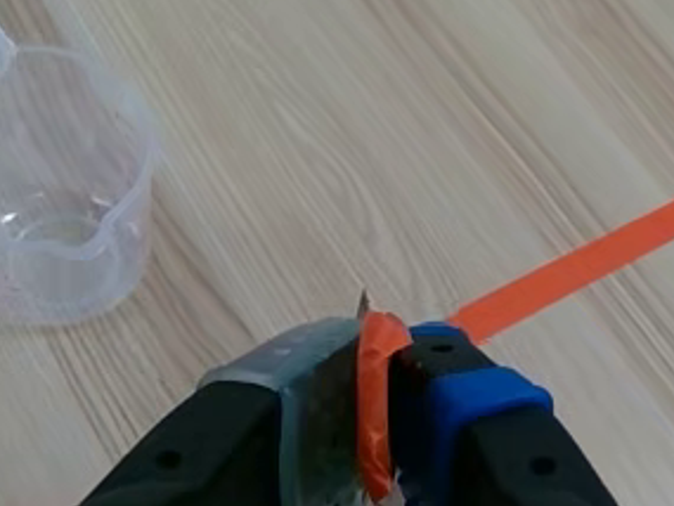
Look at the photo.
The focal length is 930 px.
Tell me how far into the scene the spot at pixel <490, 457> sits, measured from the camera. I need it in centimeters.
8.8
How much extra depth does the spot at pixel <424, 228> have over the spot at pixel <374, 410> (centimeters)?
35.6
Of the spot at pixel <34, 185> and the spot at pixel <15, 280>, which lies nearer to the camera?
spot at pixel <15, 280>
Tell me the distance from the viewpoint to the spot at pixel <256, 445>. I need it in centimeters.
9.6
